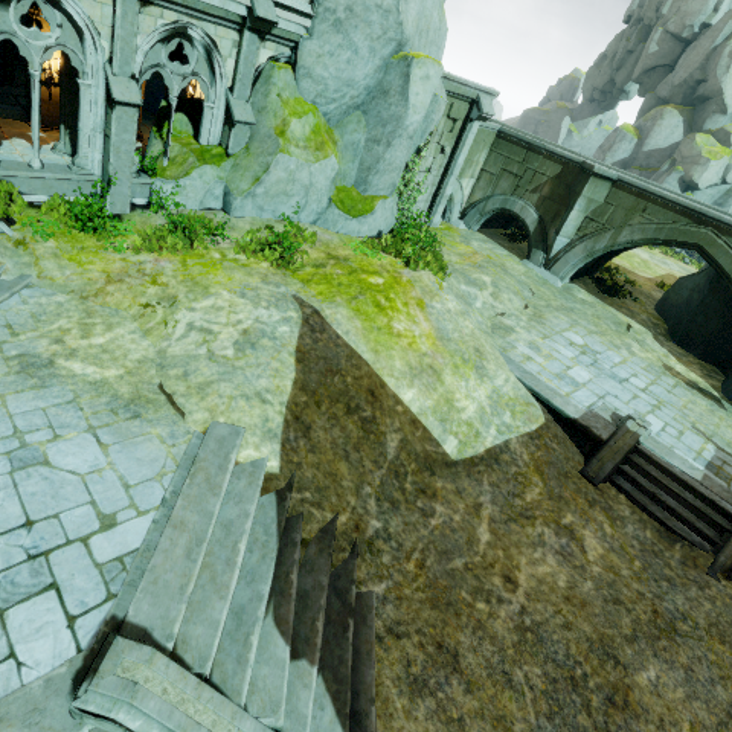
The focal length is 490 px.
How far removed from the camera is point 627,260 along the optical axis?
30.7 meters

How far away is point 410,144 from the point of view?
14.6 m

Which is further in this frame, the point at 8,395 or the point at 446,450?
the point at 446,450

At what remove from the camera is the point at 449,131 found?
1970 centimetres

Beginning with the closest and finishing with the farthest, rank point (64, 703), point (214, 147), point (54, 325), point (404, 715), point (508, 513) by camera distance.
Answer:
point (64, 703) → point (404, 715) → point (54, 325) → point (508, 513) → point (214, 147)

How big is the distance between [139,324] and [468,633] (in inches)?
328

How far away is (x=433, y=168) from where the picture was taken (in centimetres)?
2024

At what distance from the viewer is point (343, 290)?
12.2 meters

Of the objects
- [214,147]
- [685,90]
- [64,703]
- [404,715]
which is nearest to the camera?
[64,703]

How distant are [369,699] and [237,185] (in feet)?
39.6

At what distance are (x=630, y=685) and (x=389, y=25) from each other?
613 inches

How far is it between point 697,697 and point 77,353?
1214 centimetres

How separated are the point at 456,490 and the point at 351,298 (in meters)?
5.08

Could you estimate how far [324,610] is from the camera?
7.22m

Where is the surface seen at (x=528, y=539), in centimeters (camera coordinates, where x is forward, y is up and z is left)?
(1030, -342, -322)

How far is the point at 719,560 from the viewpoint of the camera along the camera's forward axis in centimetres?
1124

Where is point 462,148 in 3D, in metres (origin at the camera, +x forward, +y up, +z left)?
(20.40, 9.33, -4.09)

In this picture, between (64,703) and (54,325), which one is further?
(54,325)

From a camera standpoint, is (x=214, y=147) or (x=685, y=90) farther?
(x=685, y=90)

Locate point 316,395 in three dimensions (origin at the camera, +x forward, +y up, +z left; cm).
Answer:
(986, -56, 102)

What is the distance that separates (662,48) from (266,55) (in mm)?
51739

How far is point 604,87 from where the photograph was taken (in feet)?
196

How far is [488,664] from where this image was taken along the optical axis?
8.05 m
